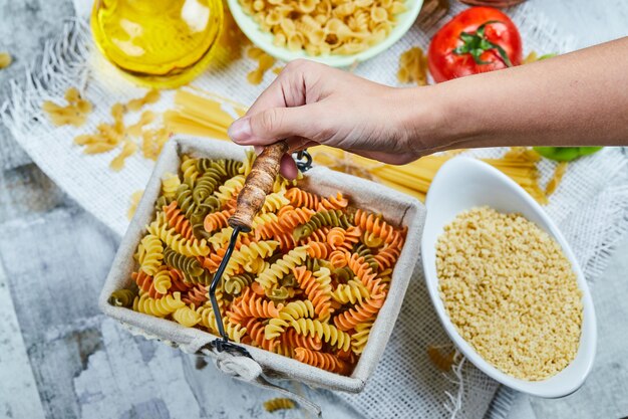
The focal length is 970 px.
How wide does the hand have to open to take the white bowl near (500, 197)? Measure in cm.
Around 10.7 centimeters across.
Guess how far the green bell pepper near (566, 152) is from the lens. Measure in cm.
I'd estimate 75.4 centimeters.
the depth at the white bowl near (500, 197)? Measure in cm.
About 73.6 centimeters.
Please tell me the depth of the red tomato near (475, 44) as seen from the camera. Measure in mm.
About 753 millimeters.
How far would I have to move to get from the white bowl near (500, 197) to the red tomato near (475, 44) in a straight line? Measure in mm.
About 121 millimeters apart.
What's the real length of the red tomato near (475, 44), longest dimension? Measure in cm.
Best guess, 7.4 centimeters.
